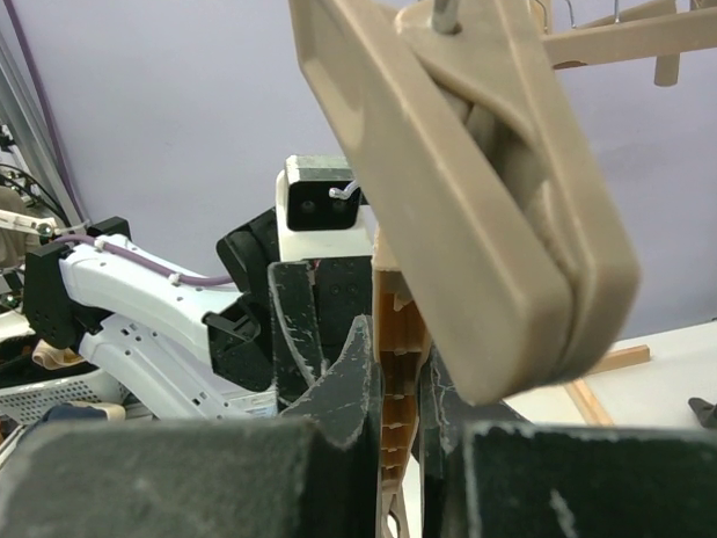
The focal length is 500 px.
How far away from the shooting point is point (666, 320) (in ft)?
2.730

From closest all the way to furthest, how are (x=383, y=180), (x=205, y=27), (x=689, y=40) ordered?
1. (x=383, y=180)
2. (x=689, y=40)
3. (x=205, y=27)

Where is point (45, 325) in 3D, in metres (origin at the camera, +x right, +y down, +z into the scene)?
(-0.317, 0.058, 0.543)

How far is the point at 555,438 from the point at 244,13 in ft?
2.467

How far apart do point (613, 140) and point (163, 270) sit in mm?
641

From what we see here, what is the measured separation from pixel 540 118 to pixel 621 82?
2.493 ft

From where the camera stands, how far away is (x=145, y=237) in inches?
31.77

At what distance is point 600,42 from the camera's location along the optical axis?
1.240 ft

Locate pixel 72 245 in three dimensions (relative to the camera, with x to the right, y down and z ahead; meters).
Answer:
(-0.268, -0.022, 0.499)

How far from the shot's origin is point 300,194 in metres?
0.282

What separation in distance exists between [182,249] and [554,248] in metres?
0.809

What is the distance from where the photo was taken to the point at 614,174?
2.421 ft

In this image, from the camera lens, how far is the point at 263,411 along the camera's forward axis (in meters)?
0.573

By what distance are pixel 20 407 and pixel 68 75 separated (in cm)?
60.0

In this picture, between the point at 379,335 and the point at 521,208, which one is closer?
the point at 521,208

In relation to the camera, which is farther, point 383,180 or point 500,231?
point 383,180

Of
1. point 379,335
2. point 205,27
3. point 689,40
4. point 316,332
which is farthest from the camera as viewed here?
point 205,27

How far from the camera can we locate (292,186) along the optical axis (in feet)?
0.909

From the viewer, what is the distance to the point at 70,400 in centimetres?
91.5

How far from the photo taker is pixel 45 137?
739 millimetres

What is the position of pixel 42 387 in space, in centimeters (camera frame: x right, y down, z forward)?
(-54.0, 20.5, 91.4)

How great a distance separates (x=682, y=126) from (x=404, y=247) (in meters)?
0.818

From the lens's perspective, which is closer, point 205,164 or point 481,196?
point 481,196
